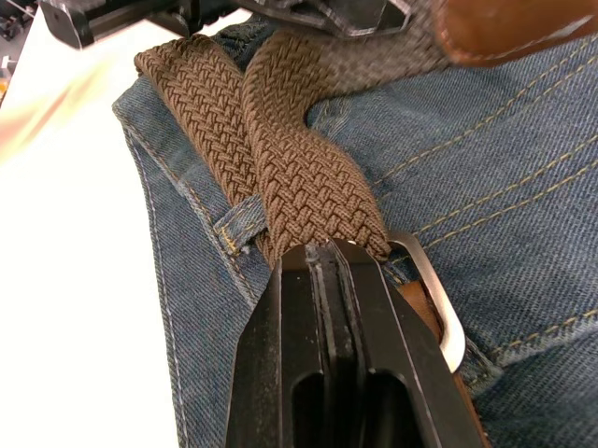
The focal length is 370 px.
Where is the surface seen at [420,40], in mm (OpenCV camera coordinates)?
(41, -61, 123)

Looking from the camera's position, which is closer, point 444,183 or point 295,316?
point 295,316

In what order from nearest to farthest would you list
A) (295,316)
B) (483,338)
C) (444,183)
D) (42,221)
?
1. (295,316)
2. (483,338)
3. (444,183)
4. (42,221)

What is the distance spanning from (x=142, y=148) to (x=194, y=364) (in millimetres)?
106

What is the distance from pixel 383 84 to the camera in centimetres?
14.1

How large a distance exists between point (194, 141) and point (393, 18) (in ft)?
0.27

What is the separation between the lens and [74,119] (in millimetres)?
278

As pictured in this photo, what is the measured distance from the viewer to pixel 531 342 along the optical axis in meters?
0.08

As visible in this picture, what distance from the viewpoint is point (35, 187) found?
0.25 m

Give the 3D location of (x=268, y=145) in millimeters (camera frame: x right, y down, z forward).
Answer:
(-10, -24, 117)

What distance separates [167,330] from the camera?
12.4cm

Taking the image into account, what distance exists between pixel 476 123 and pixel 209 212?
0.10 metres

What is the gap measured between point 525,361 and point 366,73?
0.11m

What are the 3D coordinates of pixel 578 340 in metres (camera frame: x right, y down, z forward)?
(0.062, 0.026, 0.081)

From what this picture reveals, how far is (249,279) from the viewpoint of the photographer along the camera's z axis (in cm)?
11.7

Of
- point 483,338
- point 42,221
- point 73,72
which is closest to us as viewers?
point 483,338

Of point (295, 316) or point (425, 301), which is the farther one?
point (425, 301)

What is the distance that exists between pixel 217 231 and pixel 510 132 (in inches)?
3.88

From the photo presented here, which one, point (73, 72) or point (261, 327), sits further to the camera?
point (73, 72)

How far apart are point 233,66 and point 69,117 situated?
0.20 metres

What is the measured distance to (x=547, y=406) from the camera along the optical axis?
0.08 m

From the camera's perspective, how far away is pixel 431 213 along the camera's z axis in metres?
0.11

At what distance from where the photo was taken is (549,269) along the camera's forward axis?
0.09m
